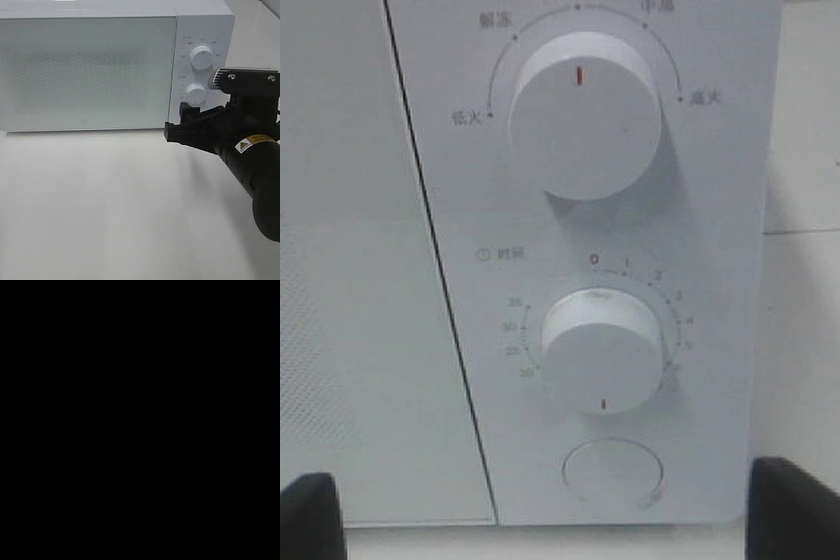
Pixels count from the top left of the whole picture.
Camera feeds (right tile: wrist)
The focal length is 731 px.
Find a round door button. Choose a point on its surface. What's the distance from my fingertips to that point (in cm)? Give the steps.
Where the fingertips would meet: pixel (533, 515), depth: about 12.0 cm
Round door button: pixel (611, 473), depth: about 26.3 cm
Ahead = object depth - fingertip depth = 26.3 - 12.0 = 14.3 cm
Right of the fingertips: about 2.9 cm
Down from the fingertips: about 2.2 cm
Total distance = sqrt(ahead^2 + right^2 + down^2) = sqrt(14.3^2 + 2.9^2 + 2.2^2) = 14.8 cm
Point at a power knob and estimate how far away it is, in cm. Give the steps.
Pixel: (585, 110)
Edges: (585, 32), (585, 200)
Size in the image = 200 - 32 = 168 px
Real size: about 3.8 cm
Distance = focal length * real size / size in the image = 731 * 3.8 / 168 = 16.5 cm
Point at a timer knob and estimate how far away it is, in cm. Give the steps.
Pixel: (603, 350)
Edges: (602, 287), (602, 413)
Size in the image = 413 - 287 = 126 px
Real size: about 3.9 cm
Distance = focal length * real size / size in the image = 731 * 3.9 / 126 = 22.6 cm
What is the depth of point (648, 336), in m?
0.212
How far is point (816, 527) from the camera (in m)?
0.100
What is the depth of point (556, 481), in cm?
26.8
